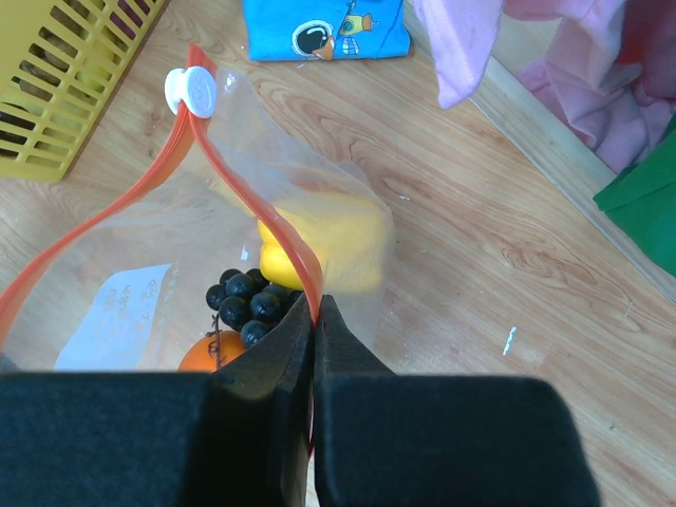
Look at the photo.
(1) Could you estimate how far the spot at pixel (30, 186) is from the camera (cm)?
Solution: Close to 42.7 centimetres.
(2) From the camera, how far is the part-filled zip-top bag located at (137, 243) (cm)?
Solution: It's about 40.6 centimetres away.
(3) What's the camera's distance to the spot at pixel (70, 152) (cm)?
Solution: The spot at pixel (70, 152) sits about 40.5 centimetres away.
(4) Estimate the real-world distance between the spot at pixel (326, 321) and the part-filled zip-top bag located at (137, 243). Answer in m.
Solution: 0.353 metres or so.
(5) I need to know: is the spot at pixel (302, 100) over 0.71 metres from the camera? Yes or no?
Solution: No.
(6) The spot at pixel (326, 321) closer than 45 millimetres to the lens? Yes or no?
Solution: No.
